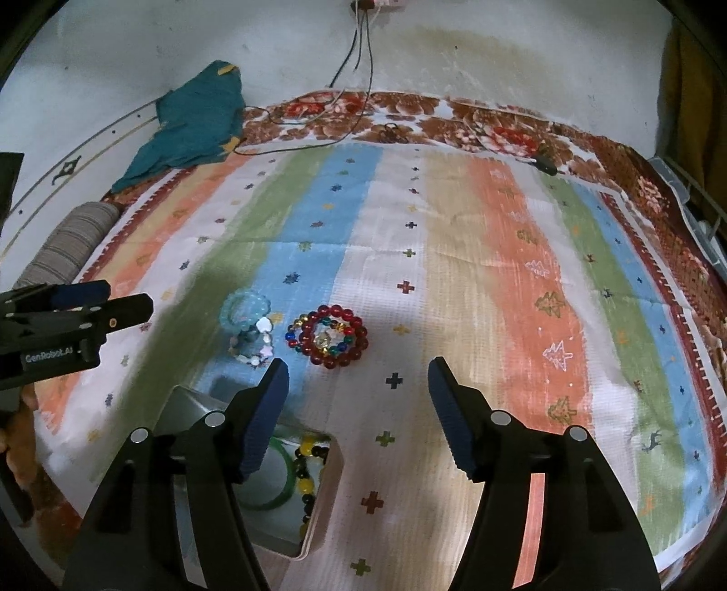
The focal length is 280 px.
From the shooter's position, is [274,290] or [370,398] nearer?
[370,398]

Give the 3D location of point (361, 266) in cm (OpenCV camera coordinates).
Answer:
(-0.2, -3.8, 34.9)

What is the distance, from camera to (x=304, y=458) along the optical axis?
20.4 cm

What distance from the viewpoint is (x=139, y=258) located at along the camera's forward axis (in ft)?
1.291

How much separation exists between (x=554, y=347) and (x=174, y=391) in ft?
1.253

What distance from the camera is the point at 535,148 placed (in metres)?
0.602

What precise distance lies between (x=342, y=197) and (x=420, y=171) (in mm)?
185

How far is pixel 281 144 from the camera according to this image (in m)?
0.666

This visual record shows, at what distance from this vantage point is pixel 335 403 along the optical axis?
9.61 inches

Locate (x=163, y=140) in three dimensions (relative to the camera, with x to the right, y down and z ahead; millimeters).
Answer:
(-648, -507, 627)

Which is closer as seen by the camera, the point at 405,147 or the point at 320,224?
the point at 320,224

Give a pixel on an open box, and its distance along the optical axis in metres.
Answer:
(325,496), 0.148 metres

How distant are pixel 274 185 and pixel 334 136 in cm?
28.9

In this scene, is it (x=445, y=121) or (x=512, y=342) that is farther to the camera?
(x=445, y=121)

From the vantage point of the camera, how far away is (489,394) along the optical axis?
238 millimetres

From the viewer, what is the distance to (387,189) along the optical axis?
1.555 feet

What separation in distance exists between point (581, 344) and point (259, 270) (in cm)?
42.8

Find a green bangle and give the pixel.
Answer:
(273, 487)

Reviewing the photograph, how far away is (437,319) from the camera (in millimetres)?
295
